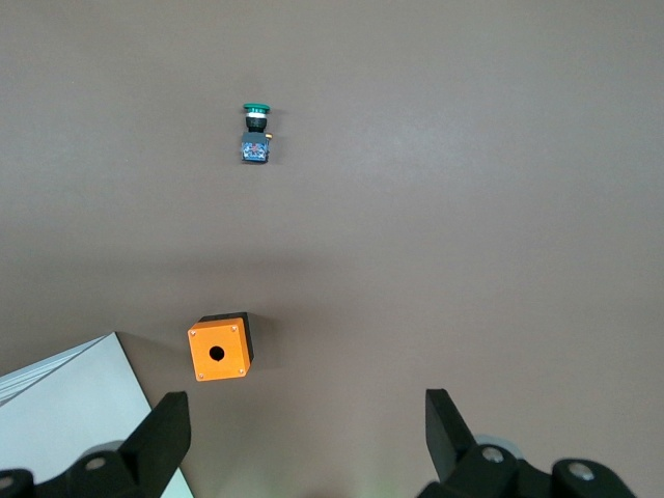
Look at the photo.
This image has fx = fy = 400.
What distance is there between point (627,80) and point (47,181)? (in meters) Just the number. 0.862
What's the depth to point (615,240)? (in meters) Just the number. 0.607
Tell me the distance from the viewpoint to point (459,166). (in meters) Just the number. 0.591
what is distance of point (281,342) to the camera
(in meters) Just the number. 0.634
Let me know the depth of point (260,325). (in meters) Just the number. 0.629
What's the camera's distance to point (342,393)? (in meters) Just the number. 0.647
